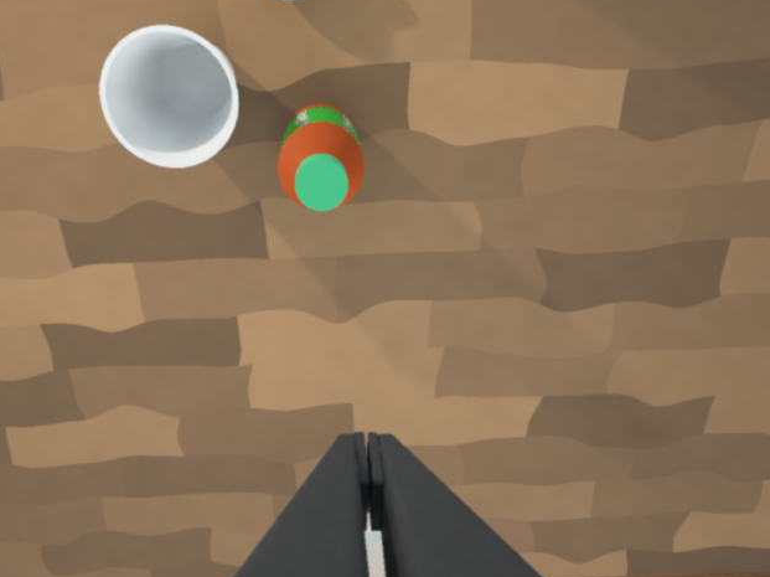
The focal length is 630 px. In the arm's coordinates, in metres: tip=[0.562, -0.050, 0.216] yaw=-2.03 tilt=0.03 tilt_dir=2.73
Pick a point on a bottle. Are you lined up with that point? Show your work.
Bottle: at (320, 158)
Spot straight below the gripper: (335, 167)
Gap right in the image ≈ -0.009 m
Gap up in the image ≈ 0.005 m
Image right, in the arm's axes = (cos(yaw), sin(yaw)) = (cos(-2.03), sin(-2.03)) = (-0.443, -0.896)
Image up, in the arm's axes = (-sin(yaw), cos(yaw)) = (0.896, -0.443)
Move = gap right · image right + gap up · image up = -0.009 · (-0.443, -0.896) + 0.005 · (0.896, -0.443) = (0.008, 0.006) m
Goal = tip + move = (0.562, -0.050) + (0.008, 0.006) = (0.570, -0.044) m
Distance to move = √(0.008² + 0.006²) = 0.010 m
Lined up (within 0.02 m)? 0.010 < 0.02, so yes
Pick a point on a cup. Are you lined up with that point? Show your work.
Cup: at (169, 96)
Spot straight below the gripper: (335, 167)
Gap right in the image ≈ -0.117 m
Gap up in the image ≈ 0.022 m
Image right, in the arm's axes = (cos(yaw), sin(yaw)) = (cos(-2.03), sin(-2.03)) = (-0.443, -0.896)
Image up, in the arm's axes = (-sin(yaw), cos(yaw)) = (0.896, -0.443)
Move = gap right · image right + gap up · image up = -0.117 · (-0.443, -0.896) + 0.022 · (0.896, -0.443) = (0.072, 0.095) m
Goal = tip + move = (0.562, -0.050) + (0.072, 0.095) = (0.634, 0.045) m
Distance to move = √(0.072² + 0.095²) = 0.119 m
Lined up (within 0.02 m)? 0.119 ≥ 0.02, so no
